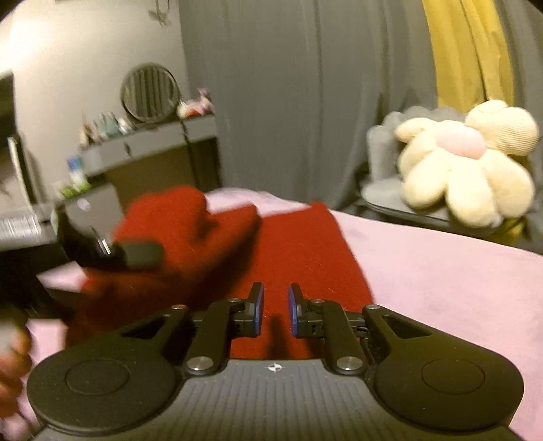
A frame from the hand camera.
Prompt: What's nearer the camera in this picture, the spot at (396, 244) or the spot at (478, 109)?
Response: the spot at (396, 244)

Prompt: How far apart are the spot at (180, 158) and the spot at (396, 244) in real space, point to point, in inches?
Response: 70.1 in

Prompt: Which is farther away in this picture, the spot at (372, 202) or the spot at (180, 158)?
Response: the spot at (180, 158)

Prompt: What's the camera's distance to the spot at (230, 67), in inches?
Response: 49.4 in

